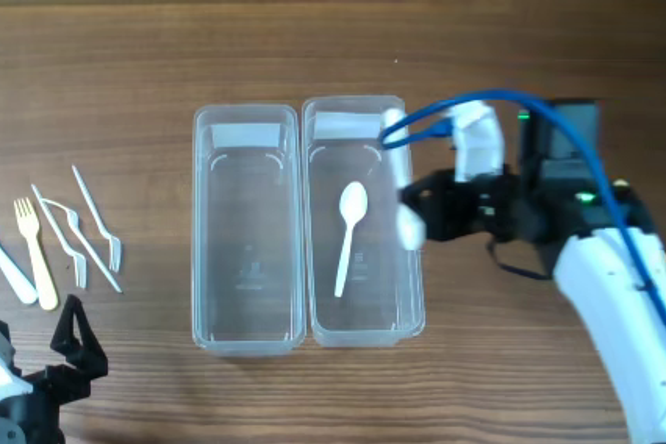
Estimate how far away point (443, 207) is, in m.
0.696
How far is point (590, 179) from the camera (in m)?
0.607
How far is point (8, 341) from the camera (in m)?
0.774
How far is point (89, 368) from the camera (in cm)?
70.8
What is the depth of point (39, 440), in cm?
66.3
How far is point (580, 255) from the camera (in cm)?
53.2
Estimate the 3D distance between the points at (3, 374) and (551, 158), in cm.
53.8
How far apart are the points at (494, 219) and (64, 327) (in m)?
0.424
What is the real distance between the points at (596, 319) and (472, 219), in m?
0.198
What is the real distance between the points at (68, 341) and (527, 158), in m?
0.452
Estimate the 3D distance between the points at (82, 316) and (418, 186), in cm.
38.2
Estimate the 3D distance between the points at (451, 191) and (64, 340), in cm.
39.9
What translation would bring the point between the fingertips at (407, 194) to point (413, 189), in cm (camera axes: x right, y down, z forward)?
0.2, -0.2, -2.2
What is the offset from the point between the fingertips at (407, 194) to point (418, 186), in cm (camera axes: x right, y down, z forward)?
0.5, -0.5, -3.2
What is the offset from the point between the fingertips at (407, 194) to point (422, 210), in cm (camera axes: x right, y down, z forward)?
1.0, 2.1, -3.4
